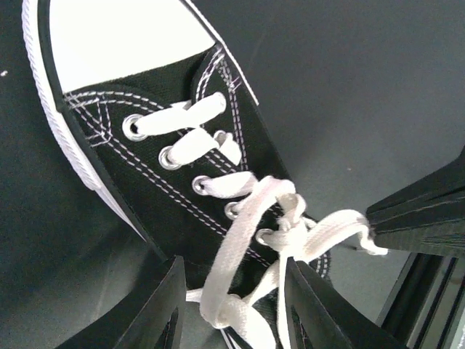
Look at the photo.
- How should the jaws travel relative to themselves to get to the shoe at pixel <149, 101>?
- I'd say 3.1 cm left, 5.1 cm up and 3.2 cm forward.
